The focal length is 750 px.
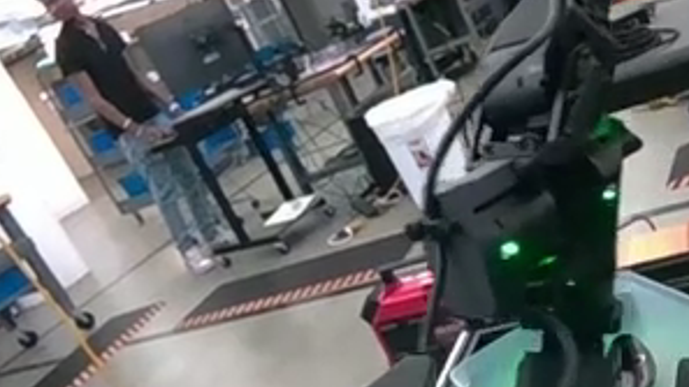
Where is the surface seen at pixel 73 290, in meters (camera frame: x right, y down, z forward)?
(-1.830, 0.688, 5.575)

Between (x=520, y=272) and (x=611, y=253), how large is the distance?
7.1 centimetres

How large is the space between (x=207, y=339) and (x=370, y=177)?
5.208 feet

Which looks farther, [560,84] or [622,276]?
[622,276]

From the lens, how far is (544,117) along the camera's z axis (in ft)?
1.375

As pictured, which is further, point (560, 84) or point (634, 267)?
point (634, 267)

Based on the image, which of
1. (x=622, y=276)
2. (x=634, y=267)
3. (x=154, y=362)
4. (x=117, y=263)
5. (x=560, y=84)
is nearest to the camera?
(x=560, y=84)

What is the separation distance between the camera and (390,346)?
2.304 metres

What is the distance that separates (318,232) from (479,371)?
4.136 metres

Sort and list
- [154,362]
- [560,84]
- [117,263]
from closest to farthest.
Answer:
[560,84] → [154,362] → [117,263]

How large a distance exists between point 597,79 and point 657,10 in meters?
0.901

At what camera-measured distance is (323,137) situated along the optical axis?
536.6cm

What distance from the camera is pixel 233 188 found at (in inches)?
209.51

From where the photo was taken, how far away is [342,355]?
303.0 centimetres

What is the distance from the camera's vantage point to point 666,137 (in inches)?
136.28

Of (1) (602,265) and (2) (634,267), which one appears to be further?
(2) (634,267)

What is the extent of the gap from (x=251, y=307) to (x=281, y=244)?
0.821 m

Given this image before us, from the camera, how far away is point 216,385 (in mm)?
3348

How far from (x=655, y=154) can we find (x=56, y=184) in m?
4.409

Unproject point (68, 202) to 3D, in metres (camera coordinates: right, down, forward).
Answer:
(-2.003, 0.088, 6.075)

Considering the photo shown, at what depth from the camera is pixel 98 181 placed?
6.387m

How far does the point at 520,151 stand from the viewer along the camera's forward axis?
0.418 m

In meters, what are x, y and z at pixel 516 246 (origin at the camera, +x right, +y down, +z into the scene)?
(0.092, 0.028, 0.393)
